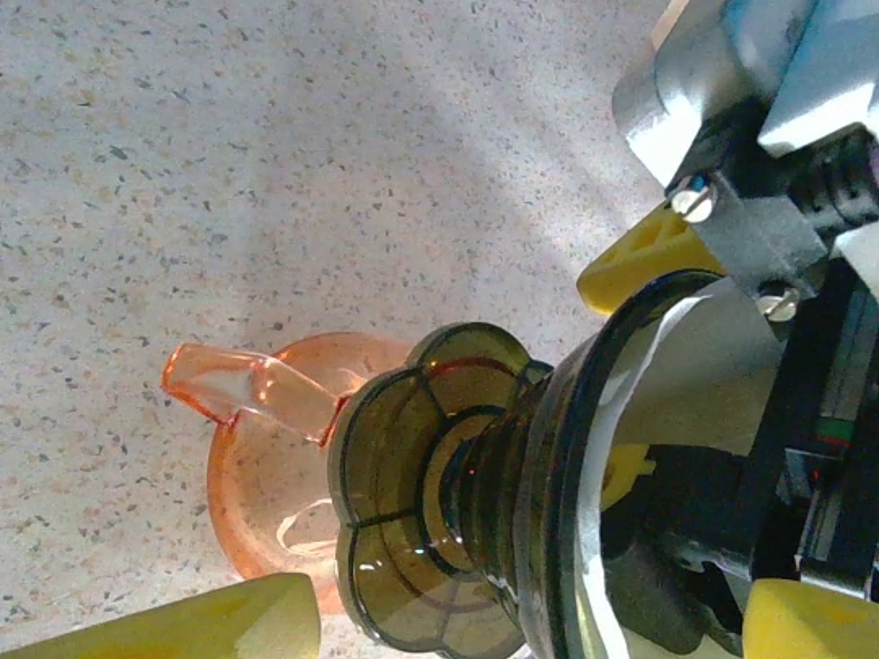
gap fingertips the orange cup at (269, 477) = 16.5cm
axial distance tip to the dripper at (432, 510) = 6.6cm
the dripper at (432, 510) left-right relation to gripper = left
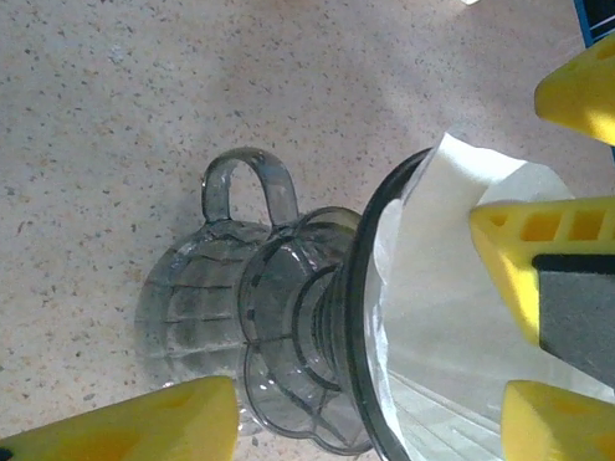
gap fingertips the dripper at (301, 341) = 7.5cm
